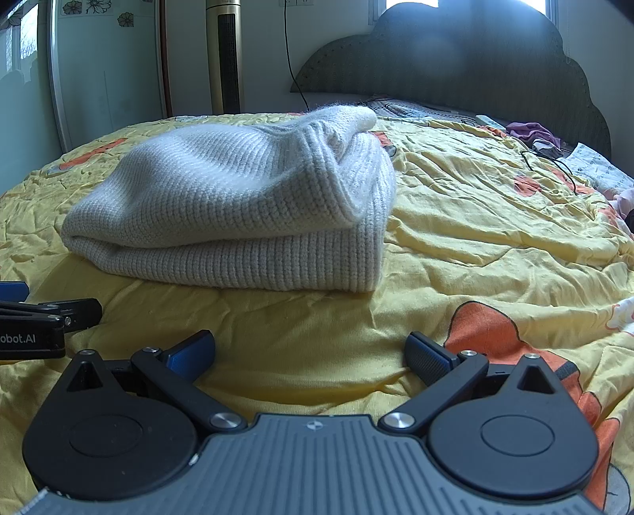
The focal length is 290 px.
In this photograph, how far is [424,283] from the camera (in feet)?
0.580

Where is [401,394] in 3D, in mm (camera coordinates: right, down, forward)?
(39, 58, 118)

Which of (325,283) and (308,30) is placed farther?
(308,30)

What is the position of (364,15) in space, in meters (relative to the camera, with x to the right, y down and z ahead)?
(0.242, -1.202, 1.030)

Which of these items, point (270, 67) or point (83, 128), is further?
point (270, 67)

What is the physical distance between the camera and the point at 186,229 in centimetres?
14.7

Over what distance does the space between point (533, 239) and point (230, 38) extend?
1.133 m

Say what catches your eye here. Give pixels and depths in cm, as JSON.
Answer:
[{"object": "dark scalloped headboard", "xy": [455, 63], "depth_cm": 108.3}]

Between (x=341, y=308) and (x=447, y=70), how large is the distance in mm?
1520

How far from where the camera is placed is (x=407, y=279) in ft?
0.589

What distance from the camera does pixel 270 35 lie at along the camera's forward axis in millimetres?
1138

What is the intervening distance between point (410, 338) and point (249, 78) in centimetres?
157.4

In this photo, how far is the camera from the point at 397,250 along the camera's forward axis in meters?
0.206

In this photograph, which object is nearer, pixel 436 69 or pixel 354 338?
pixel 354 338

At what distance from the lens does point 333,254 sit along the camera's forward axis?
0.150m

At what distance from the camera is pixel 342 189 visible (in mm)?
125

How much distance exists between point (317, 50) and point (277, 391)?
1.522 m

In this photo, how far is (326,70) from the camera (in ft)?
4.012
